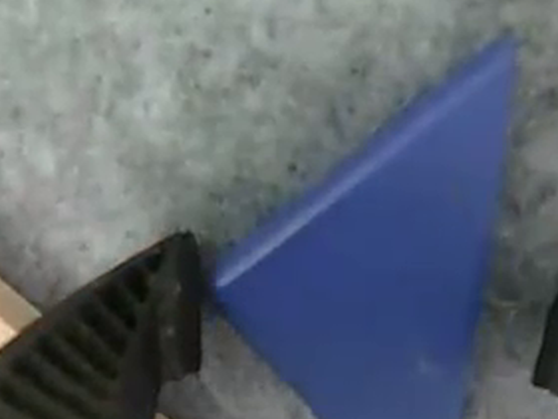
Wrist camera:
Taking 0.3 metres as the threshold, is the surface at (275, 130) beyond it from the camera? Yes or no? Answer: no
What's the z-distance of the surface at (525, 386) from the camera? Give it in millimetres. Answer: approx. 127 millimetres
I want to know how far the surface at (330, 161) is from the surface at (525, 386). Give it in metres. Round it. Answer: approx. 0.04 metres
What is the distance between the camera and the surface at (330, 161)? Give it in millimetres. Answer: approx. 115 millimetres
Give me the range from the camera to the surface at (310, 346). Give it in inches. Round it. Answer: approx. 4 inches
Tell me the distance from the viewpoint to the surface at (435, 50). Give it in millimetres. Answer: approx. 112 millimetres
